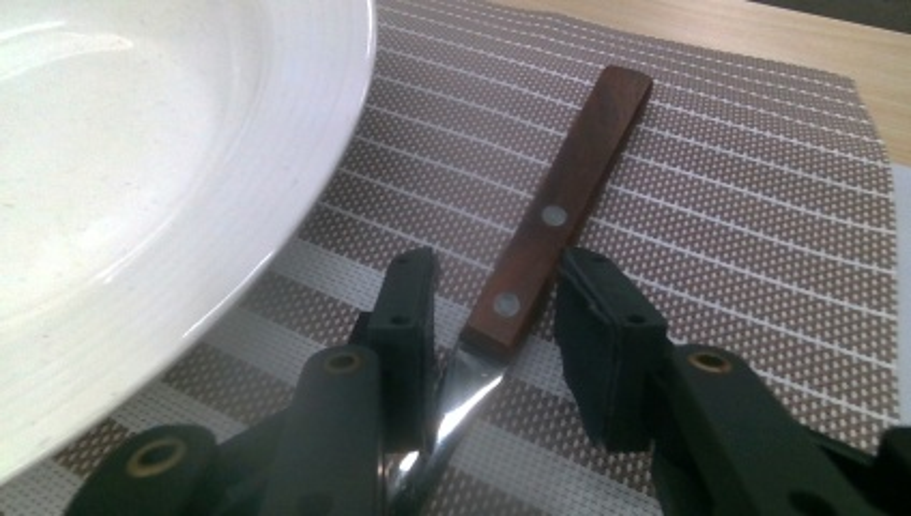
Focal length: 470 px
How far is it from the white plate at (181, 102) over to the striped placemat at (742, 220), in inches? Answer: approx. 6.4 inches
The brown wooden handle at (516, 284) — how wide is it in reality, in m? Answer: approx. 0.014 meters
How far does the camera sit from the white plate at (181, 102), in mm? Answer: approx. 138 millimeters
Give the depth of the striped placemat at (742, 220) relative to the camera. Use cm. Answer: approx. 12.2 centimeters
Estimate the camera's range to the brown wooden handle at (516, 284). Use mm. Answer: approx. 105 millimeters
